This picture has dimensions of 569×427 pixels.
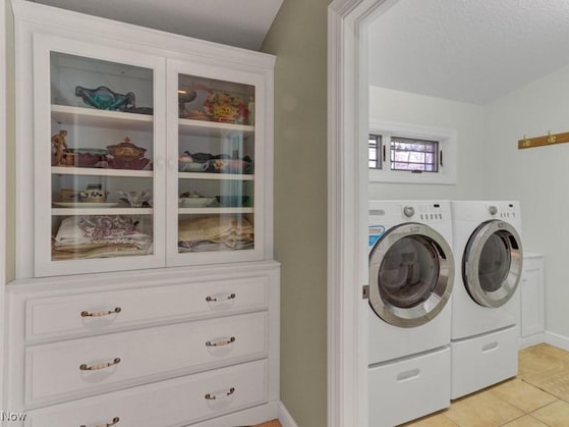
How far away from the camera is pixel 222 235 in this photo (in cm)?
171

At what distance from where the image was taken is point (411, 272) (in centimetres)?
175

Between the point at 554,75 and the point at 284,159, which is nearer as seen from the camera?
the point at 284,159

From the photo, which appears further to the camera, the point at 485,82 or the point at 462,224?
the point at 485,82

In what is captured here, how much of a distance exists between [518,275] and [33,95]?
9.37ft

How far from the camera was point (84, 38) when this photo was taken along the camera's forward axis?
1411 millimetres

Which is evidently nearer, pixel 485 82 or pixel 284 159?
pixel 284 159

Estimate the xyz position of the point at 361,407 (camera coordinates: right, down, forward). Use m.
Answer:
(0.29, 0.72, 1.15)

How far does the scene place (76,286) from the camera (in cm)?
134

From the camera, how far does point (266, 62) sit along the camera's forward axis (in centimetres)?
173

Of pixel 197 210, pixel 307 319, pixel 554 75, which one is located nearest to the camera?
pixel 307 319

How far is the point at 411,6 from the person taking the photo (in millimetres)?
1751

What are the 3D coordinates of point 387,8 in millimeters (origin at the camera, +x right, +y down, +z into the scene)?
(344, -684, 1028)

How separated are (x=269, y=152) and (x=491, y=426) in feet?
6.27

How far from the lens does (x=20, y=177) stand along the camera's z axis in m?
1.33

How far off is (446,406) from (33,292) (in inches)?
84.0

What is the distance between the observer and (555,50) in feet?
7.48

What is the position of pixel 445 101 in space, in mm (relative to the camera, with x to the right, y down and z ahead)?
(1503, -1046, 2853)

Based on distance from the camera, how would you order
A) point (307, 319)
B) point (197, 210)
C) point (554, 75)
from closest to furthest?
point (307, 319), point (197, 210), point (554, 75)

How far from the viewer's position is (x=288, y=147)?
158 cm

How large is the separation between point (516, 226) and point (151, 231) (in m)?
2.27

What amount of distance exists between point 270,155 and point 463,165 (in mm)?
2222

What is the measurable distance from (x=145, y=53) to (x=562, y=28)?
8.69 ft
